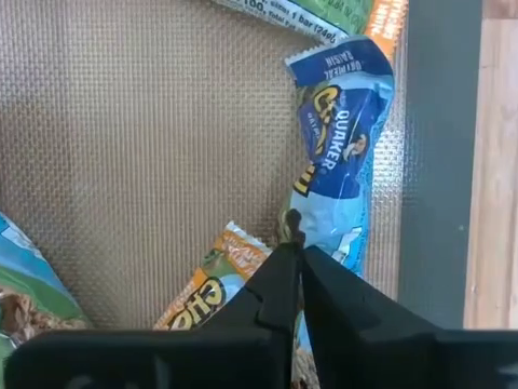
- Does nudging the blue Quaker bar @ column 337, row 141 on its left side, as the camera sees it, move it closer or farther, relative to the orange-ended bar @ column 208, row 286?
- farther
- Scanning the photo from the right edge inward, does the blue Quaker bar @ column 337, row 141 show up later than the orange-ended bar @ column 208, row 286?
- no
